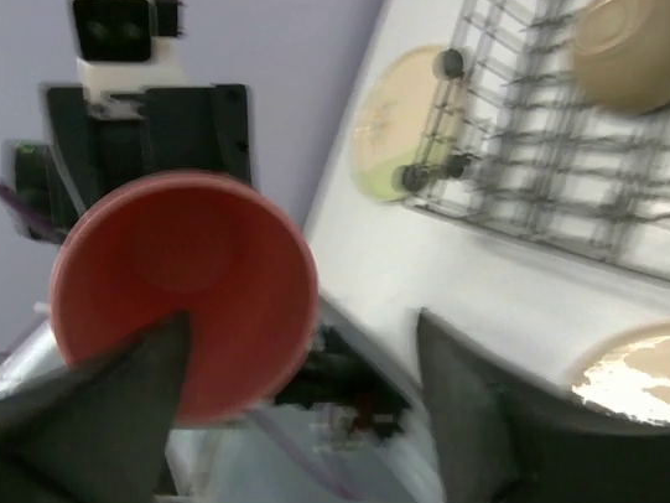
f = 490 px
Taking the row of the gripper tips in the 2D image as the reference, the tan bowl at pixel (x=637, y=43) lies above it.
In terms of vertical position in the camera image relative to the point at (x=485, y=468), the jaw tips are further up.
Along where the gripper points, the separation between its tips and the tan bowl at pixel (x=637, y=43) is 10.4 inches.
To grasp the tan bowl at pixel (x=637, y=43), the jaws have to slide right.
